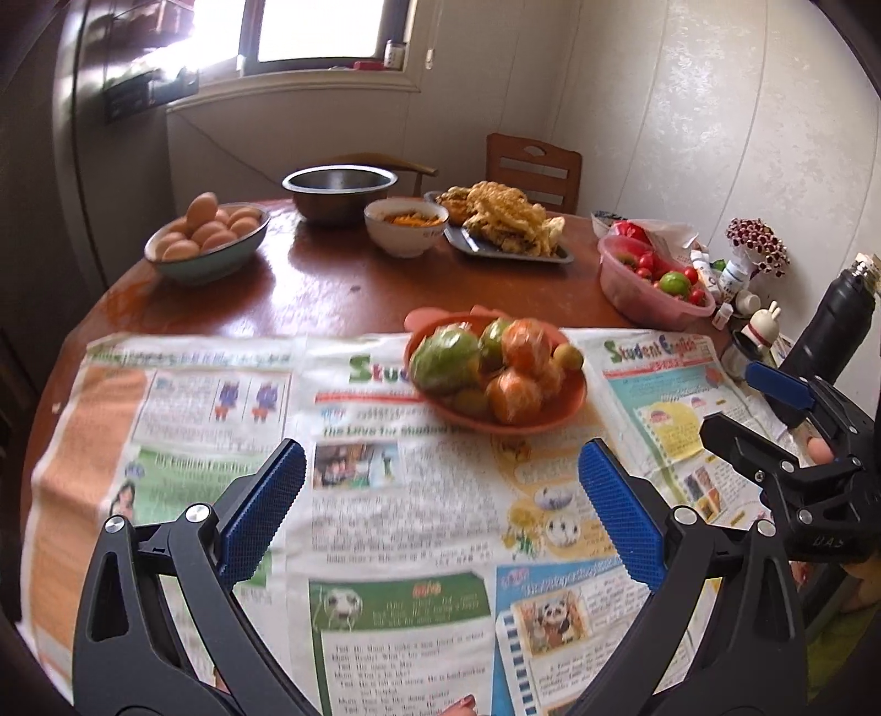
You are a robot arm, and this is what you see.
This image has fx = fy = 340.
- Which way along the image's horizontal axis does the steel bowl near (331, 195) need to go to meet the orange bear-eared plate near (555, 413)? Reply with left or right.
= right
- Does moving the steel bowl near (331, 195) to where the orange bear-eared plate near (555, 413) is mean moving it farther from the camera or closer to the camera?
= closer
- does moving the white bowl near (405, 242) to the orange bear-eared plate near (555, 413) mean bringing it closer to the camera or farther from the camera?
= closer
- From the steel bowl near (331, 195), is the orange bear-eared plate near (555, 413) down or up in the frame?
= down
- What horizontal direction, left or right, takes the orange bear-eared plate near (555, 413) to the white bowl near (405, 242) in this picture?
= left
